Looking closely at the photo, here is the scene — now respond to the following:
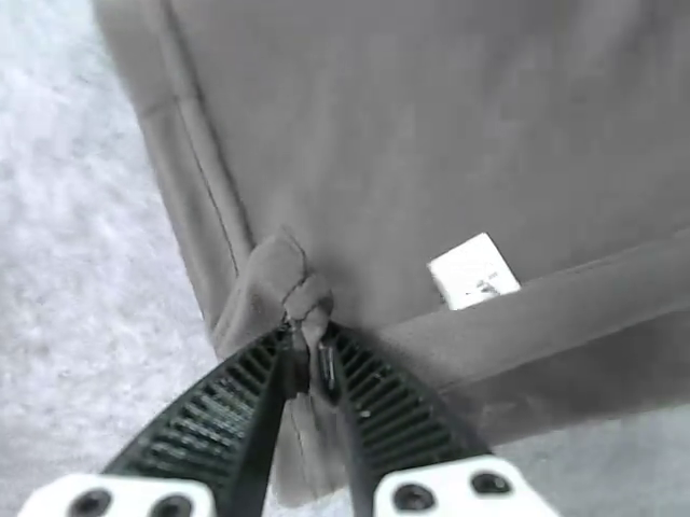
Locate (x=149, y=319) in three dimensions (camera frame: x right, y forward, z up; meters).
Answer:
(-0.058, 0.155, -0.021)

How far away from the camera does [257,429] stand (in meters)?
0.09

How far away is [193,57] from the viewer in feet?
0.44

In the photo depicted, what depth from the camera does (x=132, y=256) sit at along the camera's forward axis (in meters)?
0.15

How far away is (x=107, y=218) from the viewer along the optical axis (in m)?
0.15

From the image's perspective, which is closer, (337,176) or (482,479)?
(482,479)

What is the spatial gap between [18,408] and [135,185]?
0.09 metres

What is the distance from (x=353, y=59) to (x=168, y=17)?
5.0 cm

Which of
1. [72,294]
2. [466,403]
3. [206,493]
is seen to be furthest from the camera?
[72,294]

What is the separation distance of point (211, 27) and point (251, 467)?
0.359ft

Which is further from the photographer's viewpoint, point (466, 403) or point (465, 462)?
point (466, 403)

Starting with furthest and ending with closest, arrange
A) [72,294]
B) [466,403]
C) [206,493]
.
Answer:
1. [72,294]
2. [466,403]
3. [206,493]

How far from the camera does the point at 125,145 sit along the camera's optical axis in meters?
0.14

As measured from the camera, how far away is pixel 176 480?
76 millimetres

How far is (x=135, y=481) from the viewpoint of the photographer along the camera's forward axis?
74 mm

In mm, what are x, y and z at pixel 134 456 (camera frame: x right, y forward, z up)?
(-33, 81, -33)

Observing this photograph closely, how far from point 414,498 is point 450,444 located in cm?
1.5

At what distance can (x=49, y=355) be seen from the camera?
0.16 metres

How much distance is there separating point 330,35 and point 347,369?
0.286 feet

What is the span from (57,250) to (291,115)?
0.272 feet

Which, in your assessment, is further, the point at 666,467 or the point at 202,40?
the point at 666,467

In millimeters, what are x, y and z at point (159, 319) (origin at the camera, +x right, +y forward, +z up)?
(-55, 155, -21)

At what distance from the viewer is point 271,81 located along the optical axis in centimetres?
13.4
